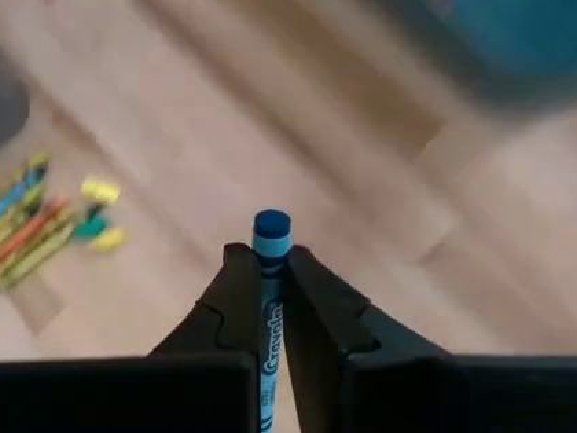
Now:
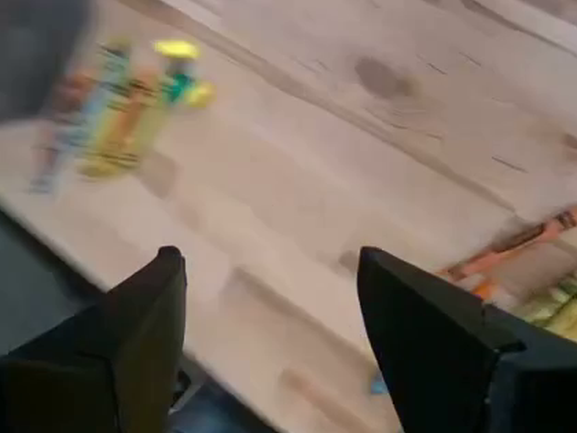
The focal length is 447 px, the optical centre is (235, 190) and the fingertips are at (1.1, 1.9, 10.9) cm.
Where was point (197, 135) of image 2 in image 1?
[92, 277]
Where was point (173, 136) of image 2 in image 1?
[66, 272]
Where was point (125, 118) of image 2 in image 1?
[18, 237]
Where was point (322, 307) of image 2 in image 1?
out of view
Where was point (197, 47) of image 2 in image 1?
[118, 194]
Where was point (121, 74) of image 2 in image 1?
[31, 193]
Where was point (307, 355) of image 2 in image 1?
out of view
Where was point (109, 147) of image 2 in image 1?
out of view
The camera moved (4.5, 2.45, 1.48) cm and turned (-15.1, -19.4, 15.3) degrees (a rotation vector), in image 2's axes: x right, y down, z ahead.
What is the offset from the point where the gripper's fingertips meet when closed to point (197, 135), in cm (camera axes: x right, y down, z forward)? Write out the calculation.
In image 1: (92, 277)
Lens distortion: small
Without the rotation = (92, 277) rotated by (15.1, 19.4, -15.3) degrees = (259, 170)
Shift in x = 259 - 197 = 62 px
Pixels from centre = 259 - 235 = 24 px
Depth = (focal length * move right - pixels from centre * move ahead) / shift = (447 * 4.5 - 24 * 1.48) / 62 = (2011.5 - 35.52) / 62 = 1975.98 / 62 = 31.9 cm
Right of the camera = (x - centre x) * depth / focal length = (197 - 235) * 31.9 / 447 = -2.7 cm
Down from the camera = (y - centre y) * depth / focal length = (135 - 190) * 31.9 / 447 = -3.9 cm
From the fingertips = (right, down, depth) - fingertips = (-2.7, -3.9, 31.9) - (1.1, 1.9, 10.9) = (-3.8, -5.8, 21.0) cm
Between the fingers? no
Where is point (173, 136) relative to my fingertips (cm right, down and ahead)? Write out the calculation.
In image 1: (66, 272)
Lens distortion: small
Without the rotation = (66, 272) rotated by (15.1, 19.4, -15.3) degrees = (235, 171)
Shift in x = 235 - 173 = 62 px
Pixels from centre = 235 - 235 = 0 px
Depth = (focal length * move right - pixels from centre * move ahead) / shift = (447 * 4.5 - 0 * 1.48) / 62 = (2011.5 - 0) / 62 = 2011.5 / 62 = 32.4 cm
Right of the camera = (x - centre x) * depth / focal length = (173 - 235) * 32.4 / 447 = -4.5 cm
Down from the camera = (y - centre y) * depth / focal length = (136 - 190) * 32.4 / 447 = -3.9 cm
From the fingertips = (right, down, depth) - fingertips = (-4.5, -3.9, 32.4) - (1.1, 1.9, 10.9) = (-5.6, -5.8, 21.5) cm
Between the fingers? no
